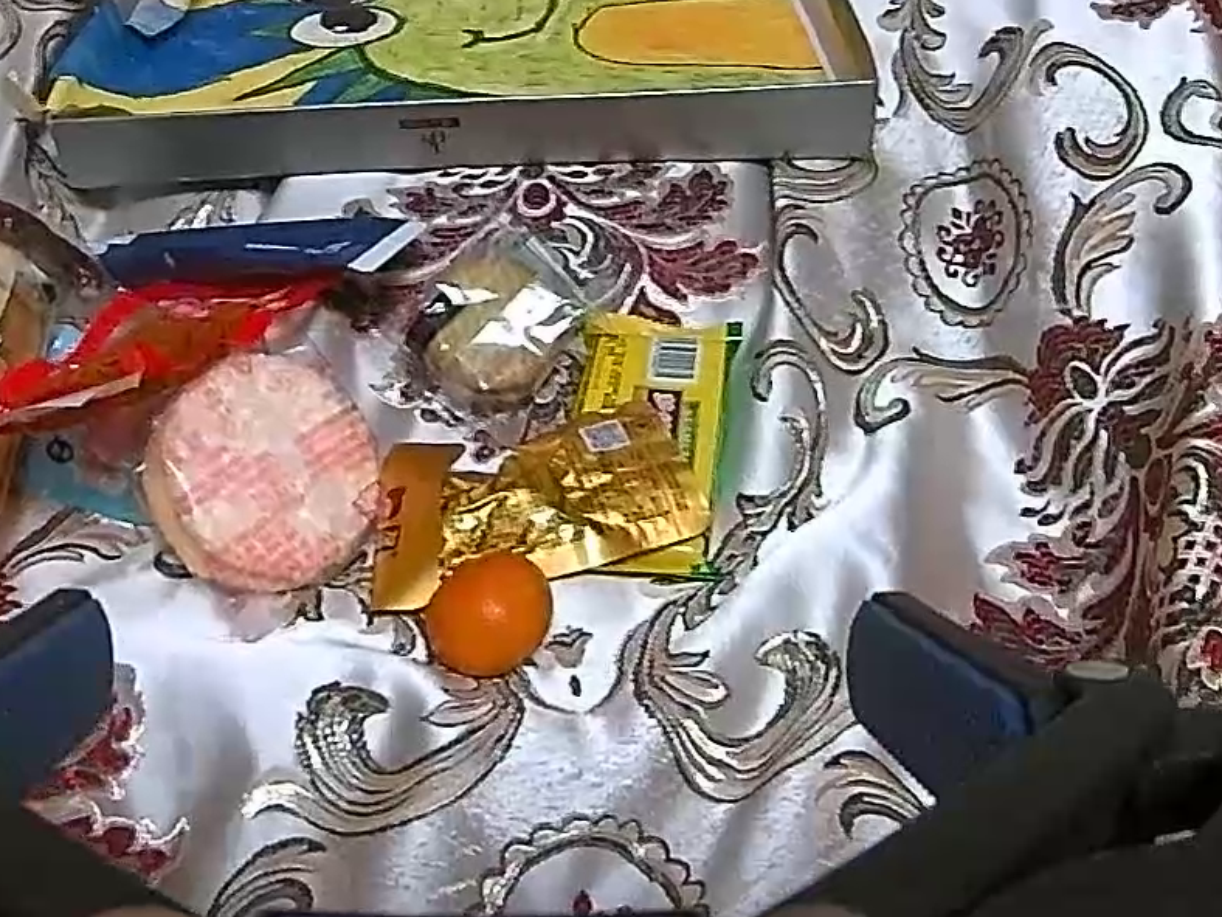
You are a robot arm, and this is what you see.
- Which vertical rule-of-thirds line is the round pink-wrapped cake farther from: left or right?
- Right
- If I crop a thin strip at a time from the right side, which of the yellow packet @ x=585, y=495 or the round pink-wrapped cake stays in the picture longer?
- The round pink-wrapped cake
